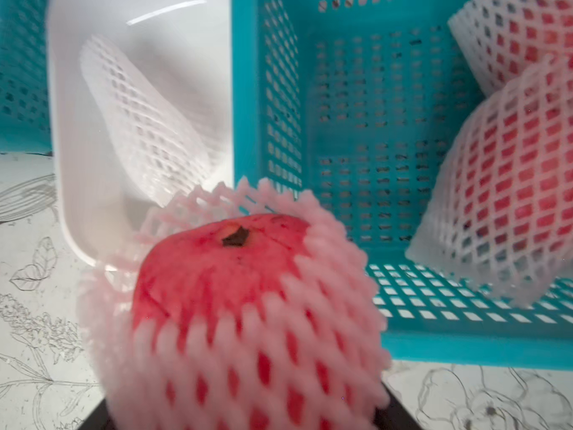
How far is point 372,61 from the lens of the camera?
0.846 feet

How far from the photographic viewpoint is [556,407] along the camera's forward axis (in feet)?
0.781

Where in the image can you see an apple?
(213, 273)

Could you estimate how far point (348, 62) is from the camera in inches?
10.18

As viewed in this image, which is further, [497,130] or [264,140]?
[497,130]

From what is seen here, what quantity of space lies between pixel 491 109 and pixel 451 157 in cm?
3.2

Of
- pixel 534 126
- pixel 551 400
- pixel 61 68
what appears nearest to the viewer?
pixel 534 126

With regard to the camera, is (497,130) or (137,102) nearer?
(497,130)

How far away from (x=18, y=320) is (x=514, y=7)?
0.481 meters

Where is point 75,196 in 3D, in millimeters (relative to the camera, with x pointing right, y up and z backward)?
(-176, 14, -214)

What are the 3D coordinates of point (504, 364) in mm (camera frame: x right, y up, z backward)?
(95, -62, -142)

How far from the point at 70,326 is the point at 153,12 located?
0.307 meters

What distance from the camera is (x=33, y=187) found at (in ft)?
0.902

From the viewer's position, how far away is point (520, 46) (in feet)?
0.621

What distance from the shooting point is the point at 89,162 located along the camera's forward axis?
0.759ft

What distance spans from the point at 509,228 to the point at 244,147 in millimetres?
150

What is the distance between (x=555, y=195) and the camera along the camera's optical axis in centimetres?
16.7

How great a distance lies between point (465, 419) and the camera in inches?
9.47
